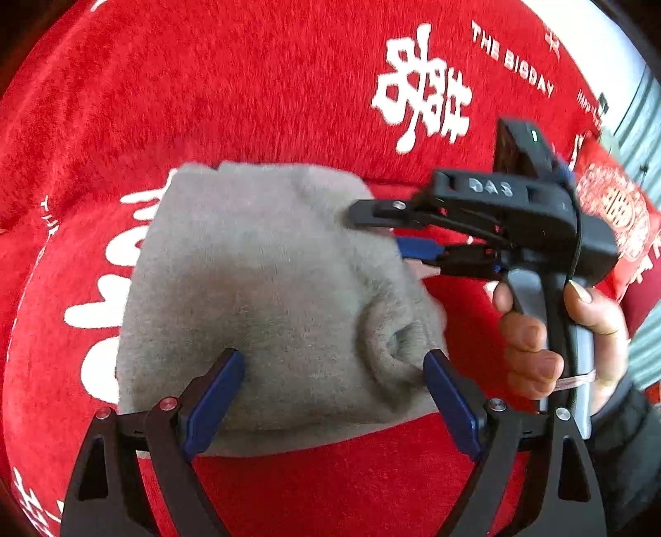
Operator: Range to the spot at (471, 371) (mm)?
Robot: I'd estimate 184 mm.
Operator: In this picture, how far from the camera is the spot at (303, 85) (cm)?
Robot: Somewhere near 22.1 cm.
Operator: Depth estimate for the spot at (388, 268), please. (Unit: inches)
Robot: Around 6.2 in.
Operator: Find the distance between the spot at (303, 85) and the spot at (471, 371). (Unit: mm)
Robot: Around 333 mm.
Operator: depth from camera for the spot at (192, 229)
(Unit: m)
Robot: Estimated at 0.161 m.
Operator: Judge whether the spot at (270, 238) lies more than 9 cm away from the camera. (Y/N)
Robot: Y.
